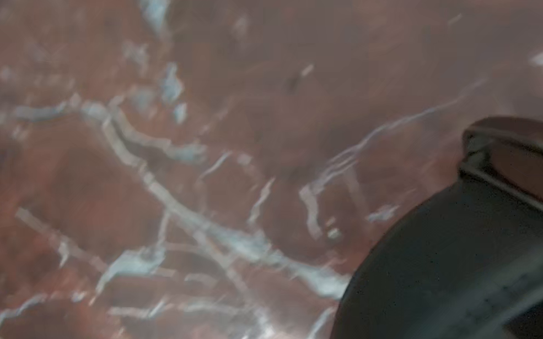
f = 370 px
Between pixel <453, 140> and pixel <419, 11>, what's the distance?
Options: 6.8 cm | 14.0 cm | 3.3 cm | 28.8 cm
3.3 cm
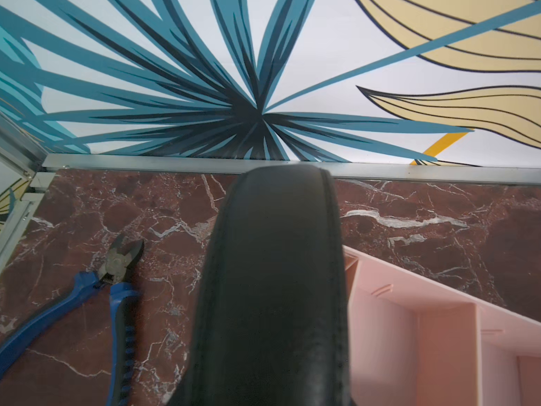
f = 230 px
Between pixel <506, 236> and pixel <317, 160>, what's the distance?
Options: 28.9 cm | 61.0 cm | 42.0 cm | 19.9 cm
19.9 cm
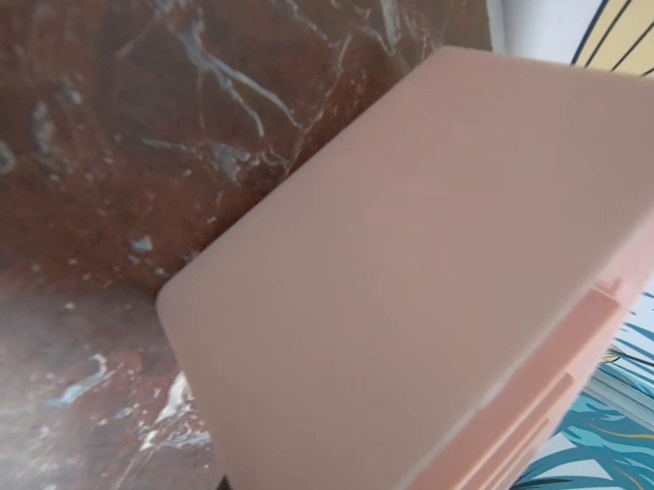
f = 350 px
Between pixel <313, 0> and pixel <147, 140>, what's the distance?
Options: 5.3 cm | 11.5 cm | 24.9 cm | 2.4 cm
5.3 cm
